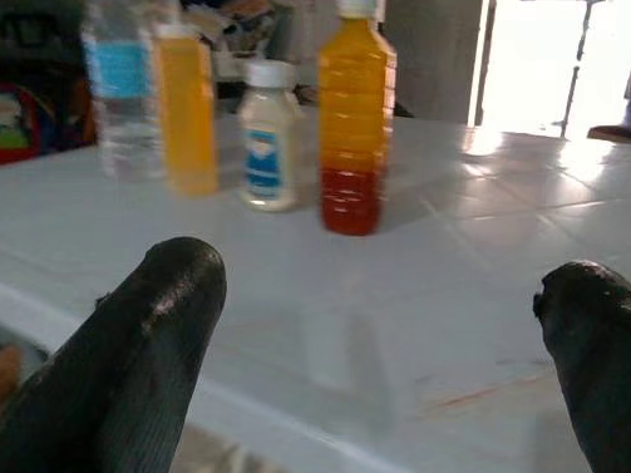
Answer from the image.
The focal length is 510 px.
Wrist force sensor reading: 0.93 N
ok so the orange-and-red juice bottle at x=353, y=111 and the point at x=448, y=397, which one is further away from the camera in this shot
the orange-and-red juice bottle at x=353, y=111
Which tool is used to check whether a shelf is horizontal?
A spirit level
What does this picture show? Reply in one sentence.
Two dark gripper fingers reach toward a pale tabletop where several plastic bottles stand in a loose row.
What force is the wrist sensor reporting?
The wrist sensor reports 0.93 N.
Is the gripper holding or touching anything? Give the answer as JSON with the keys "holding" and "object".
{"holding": false, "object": null}
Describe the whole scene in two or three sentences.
A pale tiled surface holds a clear bottle with a blue label, a yellow-orange bottle, a small off-white bottle with a blue label, and a bottle that is orange above and red below. Two black gripper fingers are in the foreground, one on each side. Bright light comes through an opening at the upper right, and there is some clutter at the upper left.
